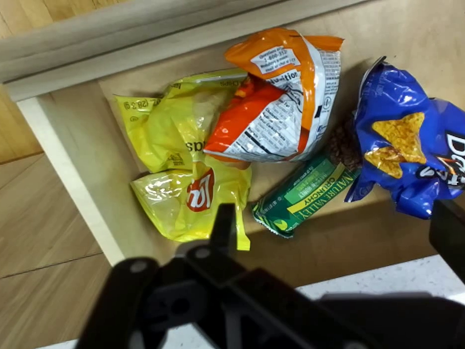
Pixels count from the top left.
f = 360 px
### Teleop here, how wide is the orange bag @ (272, 123) so I can set the jaws in centimetres?
7 cm

### Tell me the distance from the viewpoint to the orange bag @ (272, 123). In centimetres, please.
24 cm

### how far the yellow bag @ (181, 192) from the orange bag @ (272, 123)
In centimetres, please.
11 cm

### What is the depth value of the yellow bag @ (181, 192) in centimetres?
30 cm

